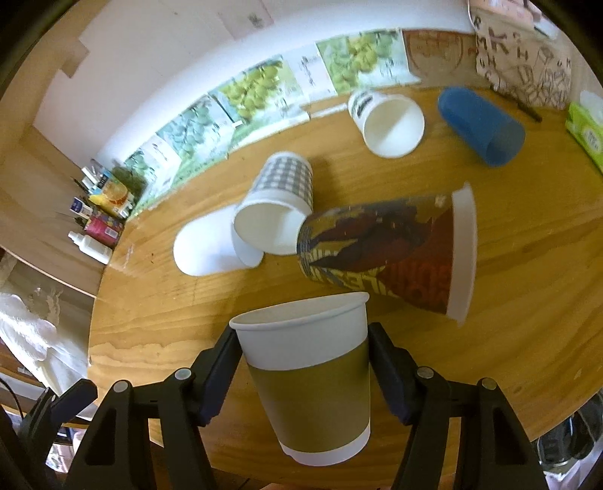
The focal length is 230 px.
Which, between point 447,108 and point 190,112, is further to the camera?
point 190,112

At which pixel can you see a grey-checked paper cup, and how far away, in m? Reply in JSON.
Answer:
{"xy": [279, 203], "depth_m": 0.167}

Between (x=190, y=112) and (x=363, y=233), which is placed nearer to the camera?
(x=363, y=233)

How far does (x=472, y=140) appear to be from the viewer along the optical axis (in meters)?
0.170

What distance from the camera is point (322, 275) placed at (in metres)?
0.155

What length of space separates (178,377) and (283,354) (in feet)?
0.132

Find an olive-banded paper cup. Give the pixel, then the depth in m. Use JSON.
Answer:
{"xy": [312, 388], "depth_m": 0.080}

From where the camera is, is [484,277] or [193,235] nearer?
[484,277]

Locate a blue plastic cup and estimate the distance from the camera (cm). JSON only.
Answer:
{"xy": [482, 124], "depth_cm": 14.7}

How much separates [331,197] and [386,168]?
0.070m

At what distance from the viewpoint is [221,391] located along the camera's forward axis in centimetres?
7.6

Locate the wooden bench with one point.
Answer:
(527, 301)

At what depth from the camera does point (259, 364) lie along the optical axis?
0.282 ft

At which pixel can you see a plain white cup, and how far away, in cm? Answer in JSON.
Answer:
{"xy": [205, 248], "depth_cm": 20.2}

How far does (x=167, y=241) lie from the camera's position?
320 mm

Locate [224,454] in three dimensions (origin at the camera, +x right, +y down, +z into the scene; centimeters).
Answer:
(-7.9, 18.3, 16.2)

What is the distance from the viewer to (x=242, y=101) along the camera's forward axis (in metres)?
0.349

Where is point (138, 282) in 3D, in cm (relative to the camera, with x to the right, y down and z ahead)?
(-27.9, 2.7, 31.7)

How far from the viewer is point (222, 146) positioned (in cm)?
37.8

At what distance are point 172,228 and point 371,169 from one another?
30.7 cm

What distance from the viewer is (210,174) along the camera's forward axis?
34.9 cm

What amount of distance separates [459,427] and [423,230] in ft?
0.479

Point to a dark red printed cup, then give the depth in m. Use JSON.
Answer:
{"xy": [384, 248], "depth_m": 0.119}
